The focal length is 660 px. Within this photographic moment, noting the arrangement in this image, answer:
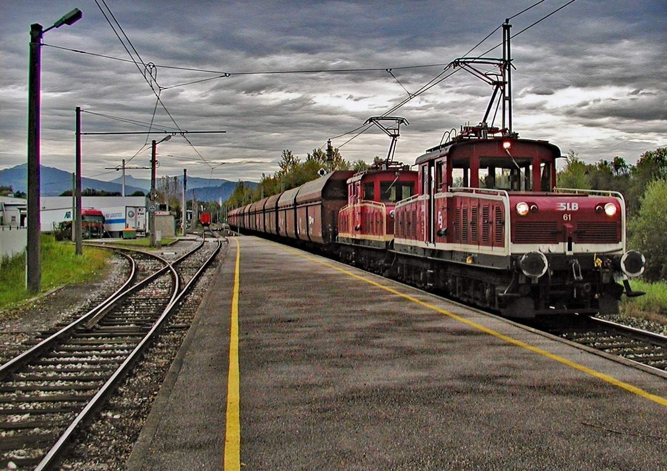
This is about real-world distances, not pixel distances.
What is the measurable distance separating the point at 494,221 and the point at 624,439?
6161 millimetres

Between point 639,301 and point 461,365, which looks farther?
point 639,301

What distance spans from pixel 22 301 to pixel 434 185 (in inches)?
381

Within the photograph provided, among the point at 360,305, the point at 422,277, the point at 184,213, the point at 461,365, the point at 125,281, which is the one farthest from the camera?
the point at 184,213

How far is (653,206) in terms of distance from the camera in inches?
1161

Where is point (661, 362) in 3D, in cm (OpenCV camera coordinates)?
(429, 166, 860)

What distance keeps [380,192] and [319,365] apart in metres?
13.4

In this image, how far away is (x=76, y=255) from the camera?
96.1ft

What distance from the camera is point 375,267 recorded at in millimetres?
20797

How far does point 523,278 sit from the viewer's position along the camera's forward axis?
10.5m

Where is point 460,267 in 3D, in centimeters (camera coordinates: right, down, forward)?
(247, 62, 1275)

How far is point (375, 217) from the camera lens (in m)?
19.7

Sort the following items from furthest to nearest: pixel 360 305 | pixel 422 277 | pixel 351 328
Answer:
pixel 422 277 > pixel 360 305 > pixel 351 328

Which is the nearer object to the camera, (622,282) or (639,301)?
(622,282)

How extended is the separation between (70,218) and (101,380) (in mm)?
66471

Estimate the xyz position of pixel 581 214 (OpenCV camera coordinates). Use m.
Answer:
(4.10, -0.35, 10.88)

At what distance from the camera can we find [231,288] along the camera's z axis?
15.9 m

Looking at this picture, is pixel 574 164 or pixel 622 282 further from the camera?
pixel 574 164

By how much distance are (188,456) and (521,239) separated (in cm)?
724

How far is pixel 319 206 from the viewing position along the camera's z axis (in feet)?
85.5

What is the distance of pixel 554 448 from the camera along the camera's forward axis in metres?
4.98

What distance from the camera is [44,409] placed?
6.59 metres

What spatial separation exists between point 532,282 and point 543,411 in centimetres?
483
